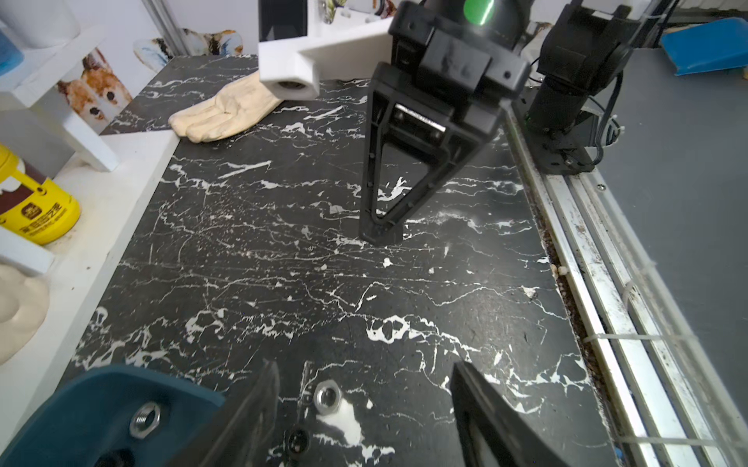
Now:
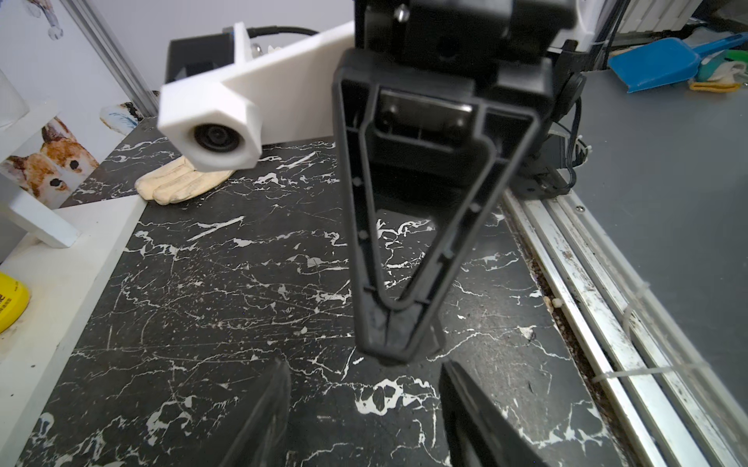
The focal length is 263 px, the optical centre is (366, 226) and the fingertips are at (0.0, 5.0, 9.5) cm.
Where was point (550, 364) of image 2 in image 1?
[547, 321]
